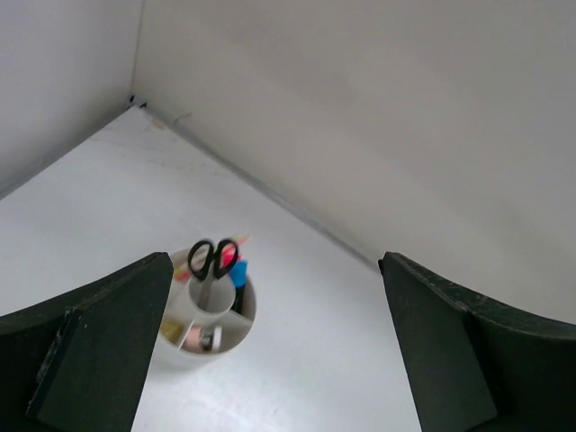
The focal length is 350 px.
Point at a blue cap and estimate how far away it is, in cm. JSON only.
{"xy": [238, 272], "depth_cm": 48.2}
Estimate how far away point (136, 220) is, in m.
0.562
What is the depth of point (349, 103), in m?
0.586
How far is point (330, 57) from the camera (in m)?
0.544
